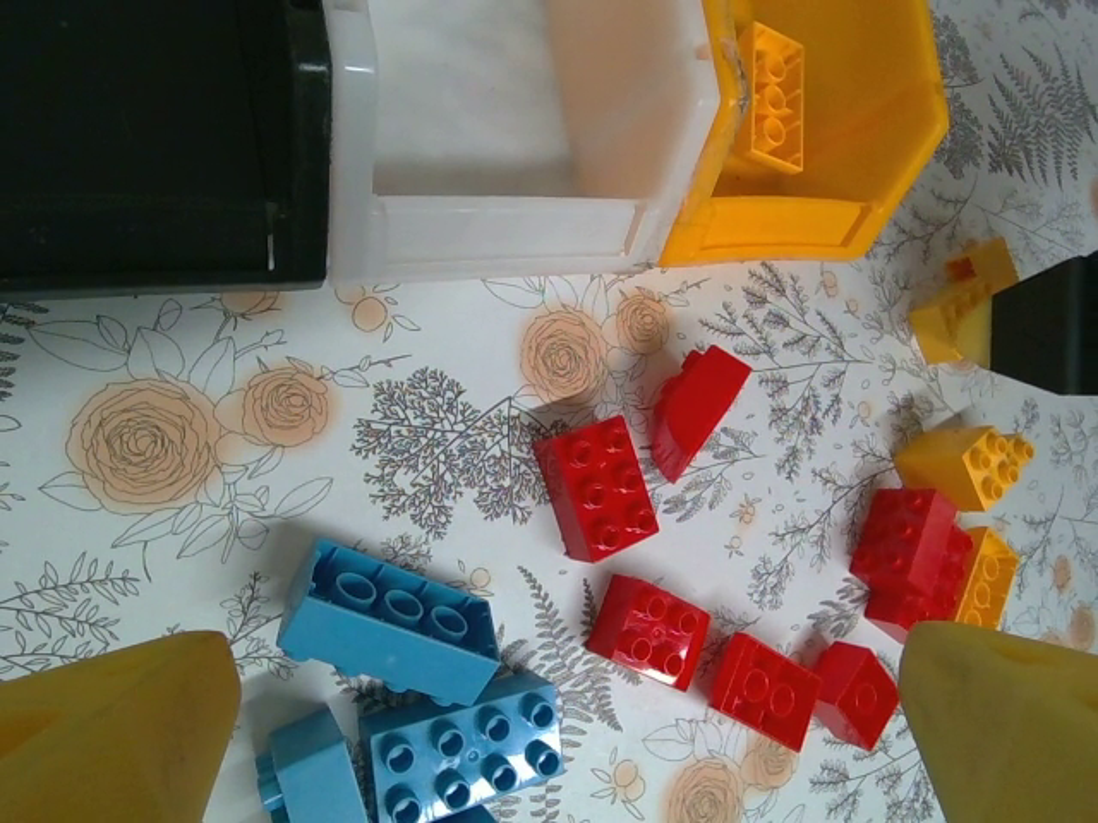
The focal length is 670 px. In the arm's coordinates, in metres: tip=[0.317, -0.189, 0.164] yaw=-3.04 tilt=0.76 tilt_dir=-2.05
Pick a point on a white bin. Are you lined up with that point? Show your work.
White bin: at (527, 132)
Spot straight below the gripper: (375, 584)
Gap right in the picture ≈ 0.057 m
Gap up in the picture ≈ 0.172 m
Picture right, in the arm's axes = (cos(yaw), sin(yaw)) = (cos(-3.04), sin(-3.04)) = (-0.995, -0.101)
Picture up, in the arm's axes = (-sin(yaw), cos(yaw)) = (0.101, -0.995)
Move = gap right × picture right + gap up × picture up = 0.057 × (-0.995, -0.101) + 0.172 × (0.101, -0.995) = (-0.039, -0.177) m
Goal = tip + move = (0.317, -0.189) + (-0.039, -0.177) = (0.278, -0.366) m
Length of the move = √((-0.039)² + (-0.177)²) = 0.181 m
Lined up (within 0.02 m)? 0.181 ≥ 0.02, so no
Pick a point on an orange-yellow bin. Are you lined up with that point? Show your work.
Orange-yellow bin: at (875, 93)
Spot straight below the gripper: (375, 584)
Gap right in the picture ≈ 0.197 m
Gap up in the picture ≈ 0.197 m
Picture right, in the arm's axes = (cos(yaw), sin(yaw)) = (cos(-3.04), sin(-3.04)) = (-0.995, -0.101)
Picture up, in the arm's axes = (-sin(yaw), cos(yaw)) = (0.101, -0.995)
Move = gap right × picture right + gap up × picture up = 0.197 × (-0.995, -0.101) + 0.197 × (0.101, -0.995) = (-0.176, -0.216) m
Goal = tip + move = (0.317, -0.189) + (-0.176, -0.216) = (0.141, -0.405) m
Length of the move = √((-0.176)² + (-0.216)²) = 0.279 m
Lined up (within 0.02 m)? 0.279 ≥ 0.02, so no
